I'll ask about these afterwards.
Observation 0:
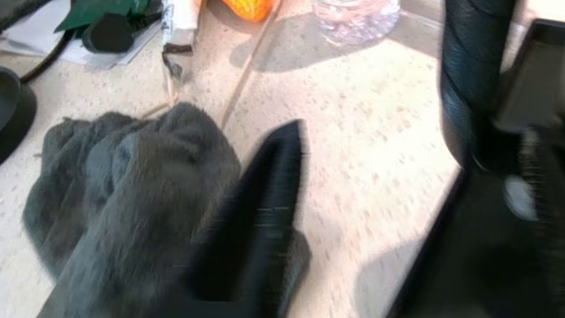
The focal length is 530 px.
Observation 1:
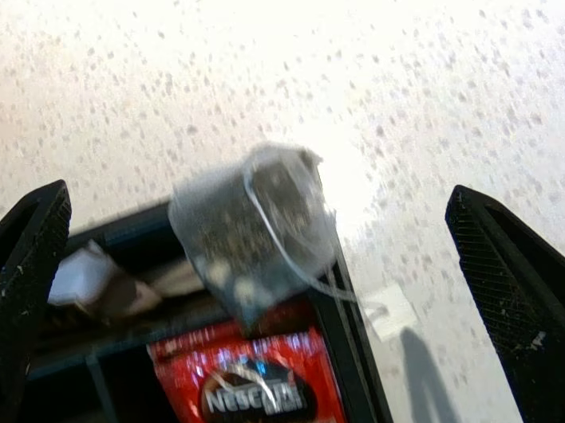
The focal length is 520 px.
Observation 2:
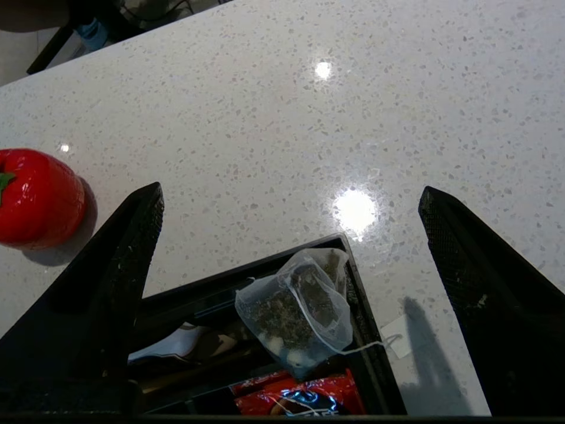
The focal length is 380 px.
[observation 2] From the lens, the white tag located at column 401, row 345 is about 236 millimeters away.
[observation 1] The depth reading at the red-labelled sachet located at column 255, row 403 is 184 millimeters.
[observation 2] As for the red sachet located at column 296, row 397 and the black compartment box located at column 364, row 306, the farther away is the black compartment box.
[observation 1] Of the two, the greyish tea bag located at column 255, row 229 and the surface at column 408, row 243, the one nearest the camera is the greyish tea bag located at column 255, row 229.
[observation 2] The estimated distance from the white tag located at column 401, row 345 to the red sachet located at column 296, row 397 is 85 millimeters.
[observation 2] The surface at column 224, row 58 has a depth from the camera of 298 millimeters.
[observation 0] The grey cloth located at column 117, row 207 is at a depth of 266 millimeters.
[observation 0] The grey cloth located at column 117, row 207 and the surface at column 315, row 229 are 101 millimeters apart.
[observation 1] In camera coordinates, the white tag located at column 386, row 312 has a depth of 240 millimeters.
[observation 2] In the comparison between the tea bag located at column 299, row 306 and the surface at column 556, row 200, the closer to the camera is the tea bag located at column 299, row 306.
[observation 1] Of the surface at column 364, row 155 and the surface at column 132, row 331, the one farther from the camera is the surface at column 364, row 155.
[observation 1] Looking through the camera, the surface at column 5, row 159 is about 271 millimeters away.
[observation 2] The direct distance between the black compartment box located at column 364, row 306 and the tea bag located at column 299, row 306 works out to 100 millimeters.
